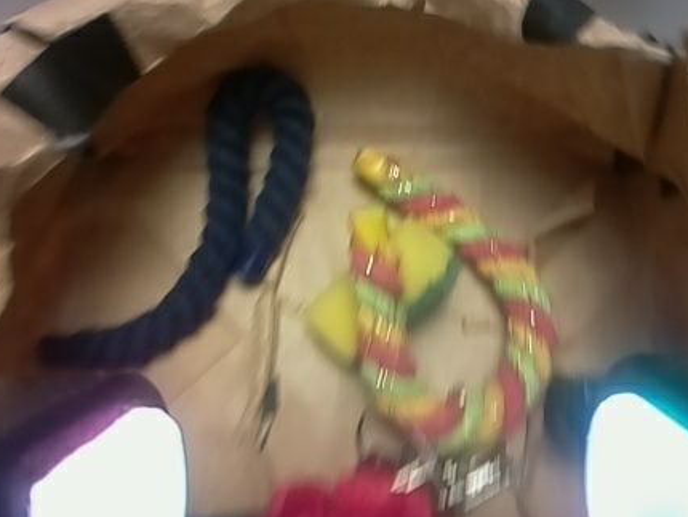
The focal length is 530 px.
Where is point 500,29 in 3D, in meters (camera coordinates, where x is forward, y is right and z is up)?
(0.152, 0.047, 0.069)

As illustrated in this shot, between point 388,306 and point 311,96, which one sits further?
point 311,96

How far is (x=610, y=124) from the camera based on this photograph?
17.0 centimetres

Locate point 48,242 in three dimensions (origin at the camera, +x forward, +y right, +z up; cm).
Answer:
(22.4, -12.6, 0.6)

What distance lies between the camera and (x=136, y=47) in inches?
6.16

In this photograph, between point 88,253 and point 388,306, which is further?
point 88,253

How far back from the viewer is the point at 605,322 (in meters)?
0.21

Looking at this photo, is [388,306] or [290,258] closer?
[388,306]

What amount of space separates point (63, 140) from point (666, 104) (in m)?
0.17

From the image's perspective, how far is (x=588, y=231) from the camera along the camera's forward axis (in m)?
0.22

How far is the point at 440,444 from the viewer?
0.19 metres

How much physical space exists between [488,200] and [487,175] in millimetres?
12

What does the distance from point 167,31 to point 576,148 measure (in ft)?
0.57

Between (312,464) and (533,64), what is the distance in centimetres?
16.5

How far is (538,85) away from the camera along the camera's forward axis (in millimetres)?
177

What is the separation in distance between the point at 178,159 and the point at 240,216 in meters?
0.04

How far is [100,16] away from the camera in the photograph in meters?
0.15

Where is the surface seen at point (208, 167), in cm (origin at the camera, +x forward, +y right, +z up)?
(22.0, -5.7, 3.8)

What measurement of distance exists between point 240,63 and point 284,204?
60 millimetres

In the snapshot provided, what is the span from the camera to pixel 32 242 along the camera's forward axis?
0.21 meters

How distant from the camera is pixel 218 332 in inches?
8.57
